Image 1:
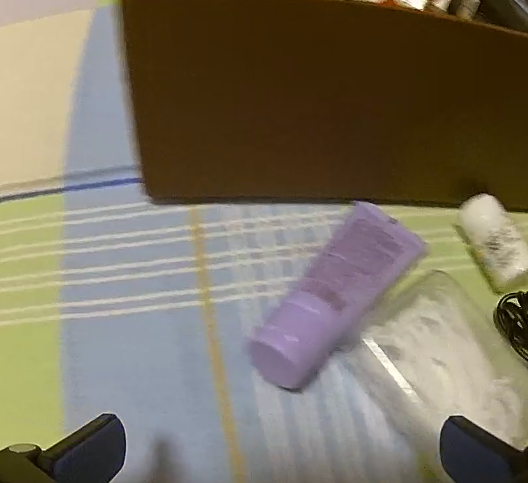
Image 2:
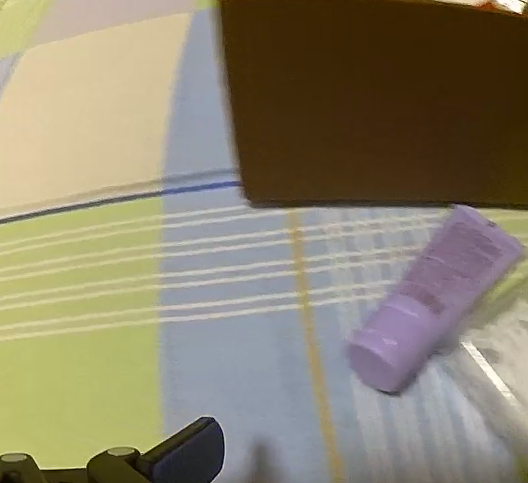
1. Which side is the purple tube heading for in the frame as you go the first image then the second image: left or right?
Right.
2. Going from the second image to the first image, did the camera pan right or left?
Right.
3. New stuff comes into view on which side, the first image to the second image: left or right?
Left.
